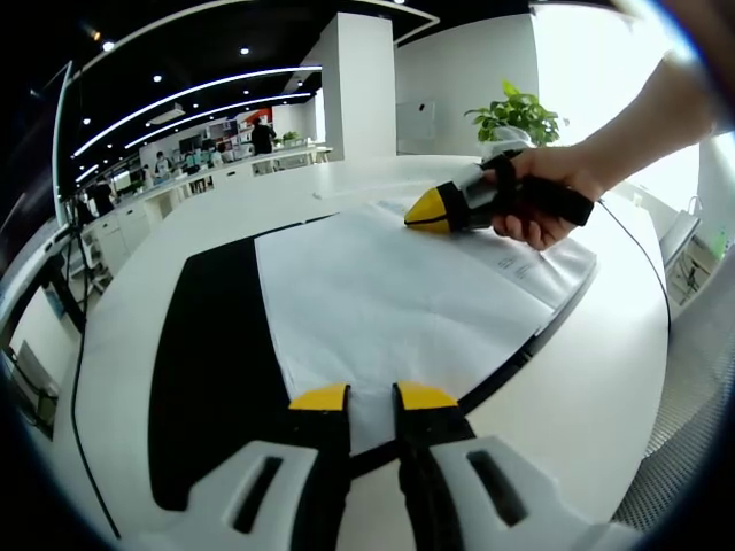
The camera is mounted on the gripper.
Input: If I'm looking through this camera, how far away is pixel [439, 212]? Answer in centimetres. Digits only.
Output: 24
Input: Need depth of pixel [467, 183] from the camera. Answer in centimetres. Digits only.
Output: 21
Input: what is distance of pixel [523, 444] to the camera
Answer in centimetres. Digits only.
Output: 8
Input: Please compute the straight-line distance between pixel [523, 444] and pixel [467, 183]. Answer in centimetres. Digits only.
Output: 22
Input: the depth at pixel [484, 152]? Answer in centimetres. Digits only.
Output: 26
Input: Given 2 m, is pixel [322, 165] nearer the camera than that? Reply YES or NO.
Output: YES.
